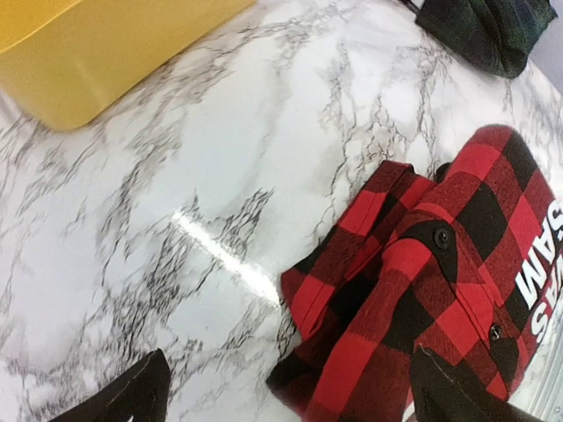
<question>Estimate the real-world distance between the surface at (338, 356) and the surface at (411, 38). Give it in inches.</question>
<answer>Measured point to point, the surface at (338, 356) and the surface at (411, 38) are 14.6 inches apart.</answer>
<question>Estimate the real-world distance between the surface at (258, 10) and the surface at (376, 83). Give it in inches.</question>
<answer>Measured point to point, the surface at (258, 10) and the surface at (376, 83) are 6.1 inches apart.</answer>
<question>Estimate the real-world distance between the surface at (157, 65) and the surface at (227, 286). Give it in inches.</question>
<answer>Measured point to point, the surface at (157, 65) and the surface at (227, 286) are 7.7 inches apart.</answer>
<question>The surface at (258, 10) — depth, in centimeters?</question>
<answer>The surface at (258, 10) sits 27.4 centimeters from the camera.</answer>
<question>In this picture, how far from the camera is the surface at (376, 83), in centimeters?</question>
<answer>The surface at (376, 83) lies at roughly 27.4 centimeters from the camera.</answer>
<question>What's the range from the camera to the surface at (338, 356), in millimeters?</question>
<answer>The distance between the lens and the surface at (338, 356) is 137 millimeters.</answer>
